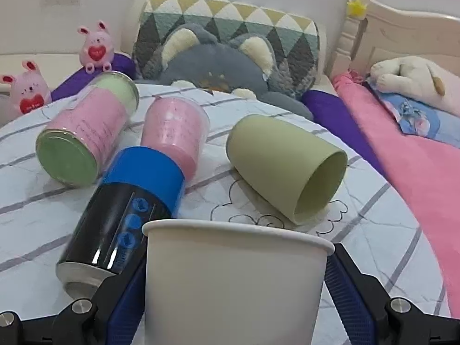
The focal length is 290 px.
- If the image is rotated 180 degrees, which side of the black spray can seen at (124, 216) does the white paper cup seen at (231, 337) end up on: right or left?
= left
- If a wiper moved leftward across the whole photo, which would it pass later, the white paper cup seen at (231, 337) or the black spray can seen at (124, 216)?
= the black spray can
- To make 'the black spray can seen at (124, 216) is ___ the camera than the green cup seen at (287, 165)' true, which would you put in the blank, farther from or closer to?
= closer to
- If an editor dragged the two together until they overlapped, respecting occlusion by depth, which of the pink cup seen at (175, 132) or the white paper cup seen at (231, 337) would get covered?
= the pink cup
